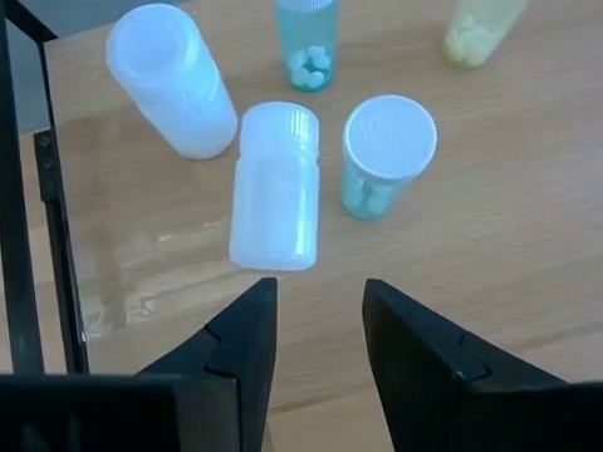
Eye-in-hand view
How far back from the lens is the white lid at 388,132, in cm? 11.7 cm
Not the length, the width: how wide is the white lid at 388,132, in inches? 1.0 in
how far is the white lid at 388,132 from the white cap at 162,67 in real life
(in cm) 7.4 cm
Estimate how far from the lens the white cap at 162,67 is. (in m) 0.129 m
